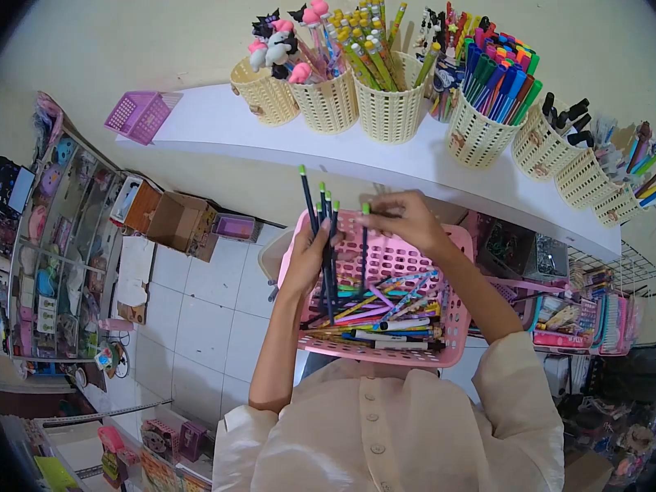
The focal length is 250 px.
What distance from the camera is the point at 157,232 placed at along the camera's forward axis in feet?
4.443

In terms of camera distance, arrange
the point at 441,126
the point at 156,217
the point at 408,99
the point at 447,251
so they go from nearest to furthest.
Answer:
the point at 408,99
the point at 447,251
the point at 441,126
the point at 156,217

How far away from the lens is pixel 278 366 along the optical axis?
1.034ft

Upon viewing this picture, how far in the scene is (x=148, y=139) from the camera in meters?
0.420

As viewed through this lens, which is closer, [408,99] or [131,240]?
[408,99]

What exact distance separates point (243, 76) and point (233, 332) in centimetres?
130.8

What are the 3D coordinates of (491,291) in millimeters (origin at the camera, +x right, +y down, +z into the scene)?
(208, 60, 270)

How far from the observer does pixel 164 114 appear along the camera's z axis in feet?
1.384

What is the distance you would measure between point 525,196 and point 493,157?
78 millimetres

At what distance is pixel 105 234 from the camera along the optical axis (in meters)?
1.392

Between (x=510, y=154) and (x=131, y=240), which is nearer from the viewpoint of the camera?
(x=510, y=154)

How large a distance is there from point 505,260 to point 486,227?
93 millimetres

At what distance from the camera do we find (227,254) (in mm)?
1453

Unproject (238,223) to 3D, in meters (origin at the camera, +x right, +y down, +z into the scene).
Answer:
(-0.531, -0.127, 1.424)

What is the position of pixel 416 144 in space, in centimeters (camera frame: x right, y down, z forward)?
(11.7, -13.7, 30.5)

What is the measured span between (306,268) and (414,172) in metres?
0.185

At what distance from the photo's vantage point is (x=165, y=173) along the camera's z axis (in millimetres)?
1416

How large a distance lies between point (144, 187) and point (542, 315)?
2.308m

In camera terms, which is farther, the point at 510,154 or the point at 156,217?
the point at 156,217

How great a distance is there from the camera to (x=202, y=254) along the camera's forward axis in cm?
135.0

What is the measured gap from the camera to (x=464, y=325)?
13.47 inches

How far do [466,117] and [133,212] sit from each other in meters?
2.012

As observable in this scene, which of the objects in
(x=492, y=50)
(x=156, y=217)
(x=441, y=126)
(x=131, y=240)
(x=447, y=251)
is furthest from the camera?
(x=131, y=240)
